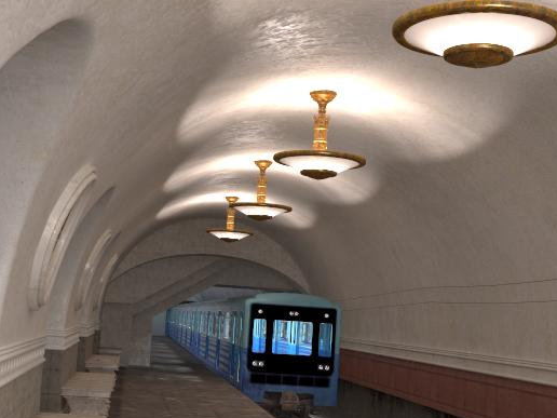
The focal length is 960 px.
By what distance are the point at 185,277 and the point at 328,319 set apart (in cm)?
588

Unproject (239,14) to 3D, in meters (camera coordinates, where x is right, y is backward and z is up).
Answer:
(-0.28, -6.83, 1.38)

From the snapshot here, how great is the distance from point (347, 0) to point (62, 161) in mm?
2594

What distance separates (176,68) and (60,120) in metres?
2.05

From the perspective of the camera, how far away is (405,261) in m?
15.9

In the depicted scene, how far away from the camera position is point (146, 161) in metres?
11.0

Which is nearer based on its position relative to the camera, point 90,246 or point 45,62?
point 45,62

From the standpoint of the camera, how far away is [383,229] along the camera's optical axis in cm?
1592

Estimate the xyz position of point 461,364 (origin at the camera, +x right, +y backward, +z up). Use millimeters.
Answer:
(2624, -13890, -2239)

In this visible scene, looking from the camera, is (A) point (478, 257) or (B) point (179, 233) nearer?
(A) point (478, 257)

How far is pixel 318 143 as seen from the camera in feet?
34.2

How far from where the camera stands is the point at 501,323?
12.5 metres

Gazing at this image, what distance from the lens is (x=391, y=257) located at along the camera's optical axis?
16.5 metres

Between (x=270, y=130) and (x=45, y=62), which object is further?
(x=270, y=130)

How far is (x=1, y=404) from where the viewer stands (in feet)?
20.2

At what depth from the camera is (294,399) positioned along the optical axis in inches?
820

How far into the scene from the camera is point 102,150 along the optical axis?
302 inches

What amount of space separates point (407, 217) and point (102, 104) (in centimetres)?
881

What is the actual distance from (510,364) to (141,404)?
6222 millimetres

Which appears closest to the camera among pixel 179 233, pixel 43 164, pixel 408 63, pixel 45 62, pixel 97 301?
pixel 45 62

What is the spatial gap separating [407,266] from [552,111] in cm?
740

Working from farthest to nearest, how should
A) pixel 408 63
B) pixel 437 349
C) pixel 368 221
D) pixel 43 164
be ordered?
pixel 368 221
pixel 437 349
pixel 408 63
pixel 43 164

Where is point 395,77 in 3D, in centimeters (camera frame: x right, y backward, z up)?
(115, -959, 130)
